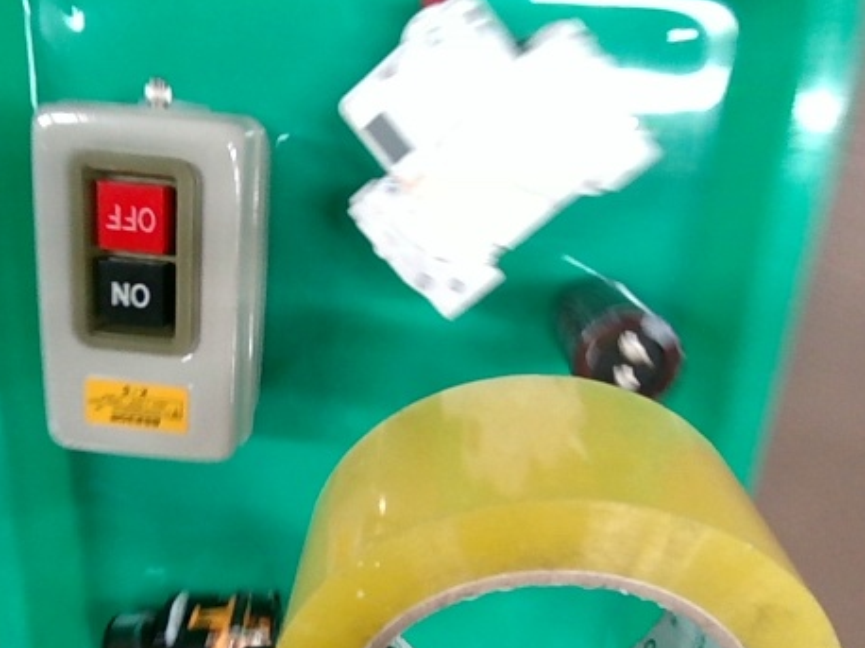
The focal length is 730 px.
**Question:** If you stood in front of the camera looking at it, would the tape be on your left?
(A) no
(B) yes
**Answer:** (B) yes

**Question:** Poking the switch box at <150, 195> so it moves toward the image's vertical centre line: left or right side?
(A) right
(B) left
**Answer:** (B) left

